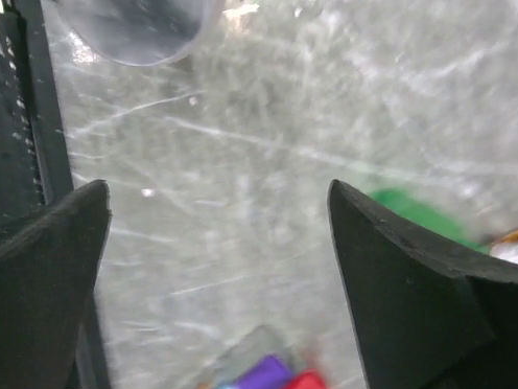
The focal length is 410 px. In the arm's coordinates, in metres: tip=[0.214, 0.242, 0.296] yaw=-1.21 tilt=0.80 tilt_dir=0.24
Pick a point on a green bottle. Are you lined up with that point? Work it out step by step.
Green bottle: at (397, 200)
Spot straight below the gripper: (197, 134)
Gap right in the image ~ 0.209 m
Gap up in the image ~ -0.069 m
Image right, in the arm's axes = (cos(yaw), sin(yaw)) = (cos(-1.21), sin(-1.21)) = (0.353, -0.936)
Image up, in the arm's axes = (-sin(yaw), cos(yaw)) = (0.936, 0.353)
Move = gap right * image right + gap up * image up = 0.209 * (0.353, -0.936) + (-0.069) * (0.936, 0.353) = (0.009, -0.220) m
Target = tip + move = (0.214, 0.242) + (0.009, -0.220) = (0.223, 0.022) m
Length of the move = sqrt(0.009**2 + (-0.220)**2) = 0.220 m
Lined up (within 0.02 m)? 0.220 >= 0.02, so no
